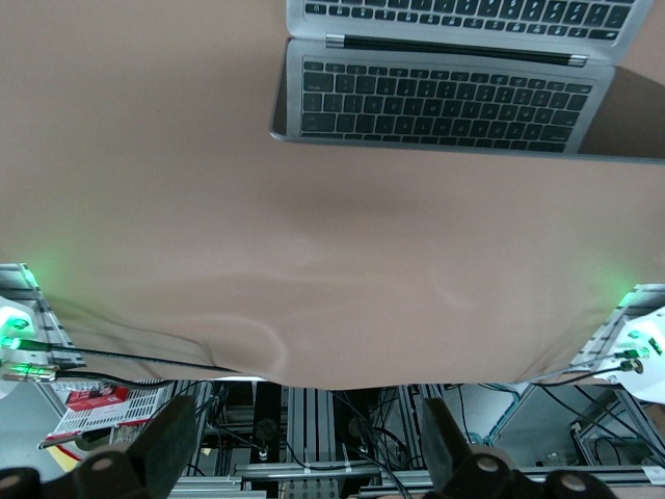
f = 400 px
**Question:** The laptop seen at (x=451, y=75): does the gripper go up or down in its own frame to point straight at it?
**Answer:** up

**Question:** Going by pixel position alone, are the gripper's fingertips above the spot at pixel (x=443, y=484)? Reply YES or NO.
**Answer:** YES

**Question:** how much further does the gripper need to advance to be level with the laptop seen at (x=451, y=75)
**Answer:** 219 millimeters

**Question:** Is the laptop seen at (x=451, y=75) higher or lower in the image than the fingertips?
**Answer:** higher

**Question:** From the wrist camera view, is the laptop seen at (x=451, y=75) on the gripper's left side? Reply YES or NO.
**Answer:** NO

